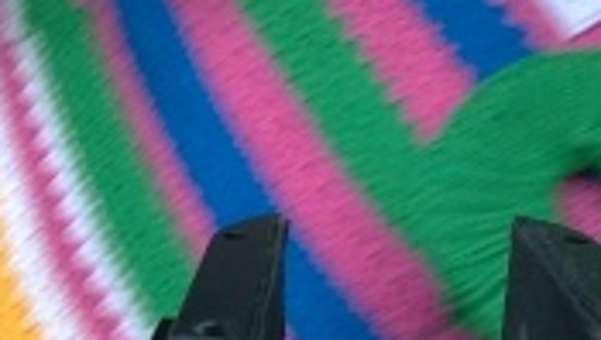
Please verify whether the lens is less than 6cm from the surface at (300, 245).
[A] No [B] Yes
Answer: [A] No
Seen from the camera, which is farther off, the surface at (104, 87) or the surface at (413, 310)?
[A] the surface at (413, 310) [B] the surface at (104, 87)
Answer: [B] the surface at (104, 87)
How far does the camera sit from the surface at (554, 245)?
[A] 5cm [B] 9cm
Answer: [B] 9cm
